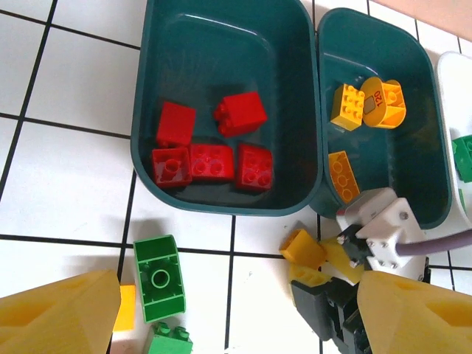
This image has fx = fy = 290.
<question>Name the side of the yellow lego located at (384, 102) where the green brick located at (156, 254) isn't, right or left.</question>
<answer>right</answer>
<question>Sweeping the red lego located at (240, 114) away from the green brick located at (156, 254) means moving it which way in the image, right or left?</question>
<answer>right</answer>
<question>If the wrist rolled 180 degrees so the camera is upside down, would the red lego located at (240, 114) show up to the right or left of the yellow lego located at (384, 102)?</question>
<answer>right</answer>
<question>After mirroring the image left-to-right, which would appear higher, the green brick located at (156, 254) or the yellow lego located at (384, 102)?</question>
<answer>the yellow lego</answer>
